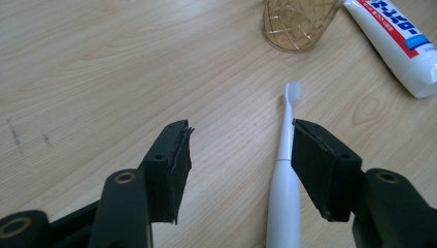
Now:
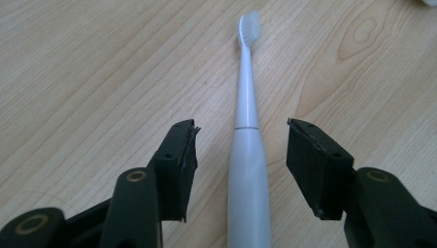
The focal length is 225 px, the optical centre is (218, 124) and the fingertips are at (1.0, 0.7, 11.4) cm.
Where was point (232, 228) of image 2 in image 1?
[271, 234]
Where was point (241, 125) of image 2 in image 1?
[282, 158]
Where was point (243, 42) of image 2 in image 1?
[288, 100]
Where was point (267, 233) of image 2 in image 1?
[299, 237]
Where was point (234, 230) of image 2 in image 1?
[273, 237]
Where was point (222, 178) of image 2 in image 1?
[263, 196]
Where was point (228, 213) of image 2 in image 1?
[267, 223]
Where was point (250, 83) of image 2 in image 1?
[290, 129]
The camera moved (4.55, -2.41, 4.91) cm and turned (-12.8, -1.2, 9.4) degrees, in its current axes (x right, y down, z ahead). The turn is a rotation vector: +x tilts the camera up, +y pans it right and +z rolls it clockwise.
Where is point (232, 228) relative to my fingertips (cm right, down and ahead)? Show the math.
In image 1: (271, 234)
Lens distortion: small
Corrected for the turn = (271, 234) rotated by (12.8, 1.2, -9.4) degrees = (284, 168)
Shift in y = 168 - 228 = -60 px
Pixels from centre = 168 - 124 = 44 px
Depth = (focal length × move down - pixels from centre × move ahead) / shift = (225 × (-2.41) - 44 × 4.91) / (-60) = (-542.25 - 216.04) / (-60) = -758.29 / (-60) = 12.6 cm
Right of the camera = (x - centre x) × depth / focal length = (232 - 218) × 12.6 / 225 = 0.8 cm
Down from the camera = (y - centre y) × depth / focal length = (228 - 124) × 12.6 / 225 = 5.8 cm
Offset = (right, down, depth) - fingertips = (0.8, 5.8, 12.6) - (1.0, 0.7, 11.4) = (-0.2, 5.1, 1.2) cm
If I closed now, would that point be between the fingertips? no
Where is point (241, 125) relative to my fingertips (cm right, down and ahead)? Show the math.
In image 1: (282, 158)
Lens distortion: small
Corrected for the turn = (282, 158) rotated by (12.8, 1.2, -9.4) degrees = (287, 96)
Shift in x = 287 - 241 = 46 px
Pixels from centre = 287 - 218 = 69 px
Depth = (focal length × move right - pixels from centre × move ahead) / shift = (225 × 4.55 - 69 × 4.91) / 46 = (1023.75 - 338.79) / 46 = 684.96 / 46 = 14.9 cm
Right of the camera = (x - centre x) × depth / focal length = (241 - 218) × 14.9 / 225 = 1.5 cm
Down from the camera = (y - centre y) × depth / focal length = (125 - 124) × 14.9 / 225 = 0.1 cm
Offset = (right, down, depth) - fingertips = (1.5, 0.1, 14.9) - (1.0, 0.7, 11.4) = (0.5, -0.6, 3.5) cm
If I closed now, would that point be between the fingertips? no
